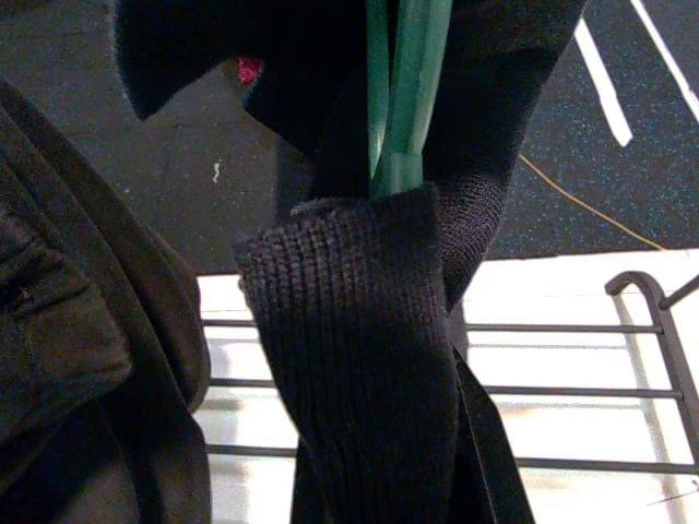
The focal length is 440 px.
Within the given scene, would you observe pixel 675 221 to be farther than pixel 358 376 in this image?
Yes

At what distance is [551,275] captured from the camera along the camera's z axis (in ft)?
2.90

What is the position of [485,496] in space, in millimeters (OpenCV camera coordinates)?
(19, 34, 62)

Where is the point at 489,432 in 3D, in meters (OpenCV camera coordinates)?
(0.023, 0.028, 0.070)

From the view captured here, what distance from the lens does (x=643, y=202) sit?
0.94m

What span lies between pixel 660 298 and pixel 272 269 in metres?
0.96

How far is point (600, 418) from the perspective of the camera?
2.476 ft

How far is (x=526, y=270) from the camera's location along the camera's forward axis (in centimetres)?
89.1

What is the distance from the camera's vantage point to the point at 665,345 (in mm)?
789

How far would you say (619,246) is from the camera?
896mm

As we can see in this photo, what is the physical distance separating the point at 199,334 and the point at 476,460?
0.935 ft

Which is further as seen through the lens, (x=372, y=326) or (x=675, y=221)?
(x=675, y=221)

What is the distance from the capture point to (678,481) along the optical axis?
0.71 meters

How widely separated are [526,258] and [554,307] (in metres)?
0.11

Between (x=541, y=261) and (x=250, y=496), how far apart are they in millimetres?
698

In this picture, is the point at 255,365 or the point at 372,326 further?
the point at 255,365

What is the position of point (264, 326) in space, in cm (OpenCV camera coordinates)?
(-1.1, 0.9, 5.7)

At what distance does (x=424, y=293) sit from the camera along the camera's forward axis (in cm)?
6.1

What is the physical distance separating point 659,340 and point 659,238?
8.72 inches

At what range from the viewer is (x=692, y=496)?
27.43 inches
